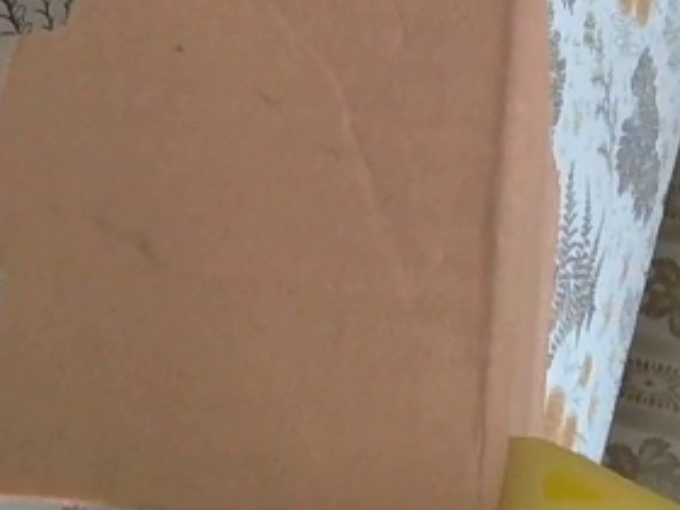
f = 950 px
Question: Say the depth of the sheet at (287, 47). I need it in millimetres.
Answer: 84 millimetres.

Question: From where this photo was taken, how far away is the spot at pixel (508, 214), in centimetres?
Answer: Somewhere near 7.9 centimetres.

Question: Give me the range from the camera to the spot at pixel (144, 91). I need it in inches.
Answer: Approximately 3.3 inches.

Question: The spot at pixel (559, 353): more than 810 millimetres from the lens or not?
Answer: no

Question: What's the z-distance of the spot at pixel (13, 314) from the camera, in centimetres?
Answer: 8.2 centimetres, roughly.

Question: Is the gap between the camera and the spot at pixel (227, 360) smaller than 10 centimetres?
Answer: yes

